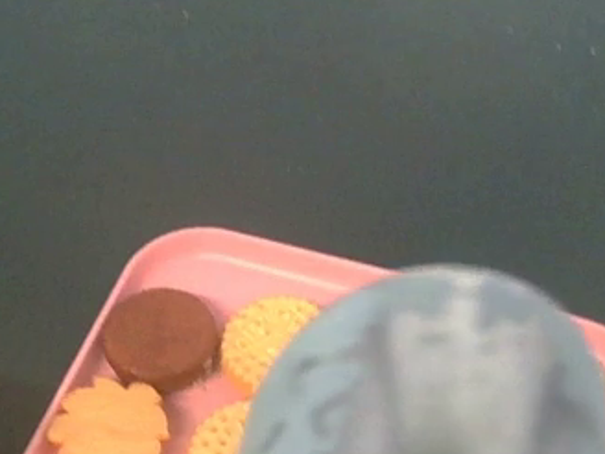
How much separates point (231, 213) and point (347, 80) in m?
0.12

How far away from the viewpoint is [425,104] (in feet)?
1.43

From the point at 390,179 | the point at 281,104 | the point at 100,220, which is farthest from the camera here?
the point at 281,104

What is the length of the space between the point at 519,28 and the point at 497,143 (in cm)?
10.5

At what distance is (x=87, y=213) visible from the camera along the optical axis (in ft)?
1.21

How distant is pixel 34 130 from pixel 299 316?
0.18 metres

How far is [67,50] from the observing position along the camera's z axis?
0.45 metres

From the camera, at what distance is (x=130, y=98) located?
0.43 metres

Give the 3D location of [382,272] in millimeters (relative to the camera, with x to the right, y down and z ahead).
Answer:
(33, 19, 336)

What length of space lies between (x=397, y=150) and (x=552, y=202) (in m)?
0.08

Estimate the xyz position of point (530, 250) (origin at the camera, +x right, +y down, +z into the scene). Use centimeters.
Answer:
(10.3, 1.1, 36.7)

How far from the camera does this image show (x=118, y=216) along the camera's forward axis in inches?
14.51

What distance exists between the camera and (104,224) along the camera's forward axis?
365 millimetres

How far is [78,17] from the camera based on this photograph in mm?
474

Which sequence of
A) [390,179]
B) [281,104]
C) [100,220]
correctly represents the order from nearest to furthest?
[100,220], [390,179], [281,104]

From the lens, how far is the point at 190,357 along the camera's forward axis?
0.30m

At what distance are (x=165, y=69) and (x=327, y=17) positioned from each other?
0.344ft

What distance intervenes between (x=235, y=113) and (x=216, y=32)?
0.241ft

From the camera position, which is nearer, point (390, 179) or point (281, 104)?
point (390, 179)

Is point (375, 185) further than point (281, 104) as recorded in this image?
No

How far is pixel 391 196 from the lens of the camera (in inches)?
15.22

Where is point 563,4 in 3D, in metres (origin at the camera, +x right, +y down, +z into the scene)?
(0.158, -0.134, 0.507)

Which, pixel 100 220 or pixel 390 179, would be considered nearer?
pixel 100 220
